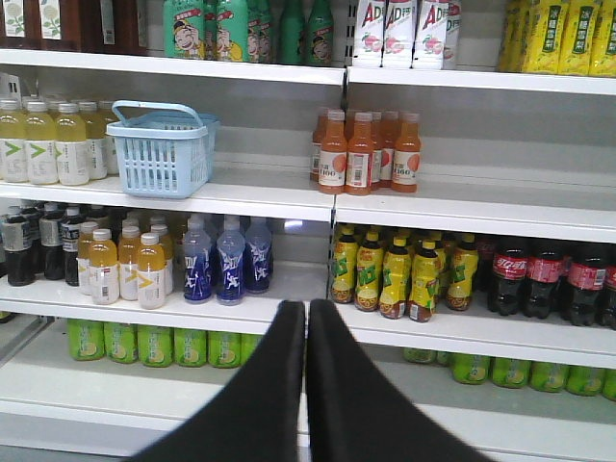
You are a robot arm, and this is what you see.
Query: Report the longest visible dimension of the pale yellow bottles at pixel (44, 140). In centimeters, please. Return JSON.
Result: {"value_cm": 18}
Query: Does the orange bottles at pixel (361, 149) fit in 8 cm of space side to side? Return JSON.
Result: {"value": true}
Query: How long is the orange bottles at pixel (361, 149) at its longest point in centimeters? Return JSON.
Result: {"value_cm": 20}
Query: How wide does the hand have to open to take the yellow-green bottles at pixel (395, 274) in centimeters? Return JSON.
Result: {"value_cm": 6}
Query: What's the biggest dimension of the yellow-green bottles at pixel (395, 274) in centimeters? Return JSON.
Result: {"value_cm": 21}
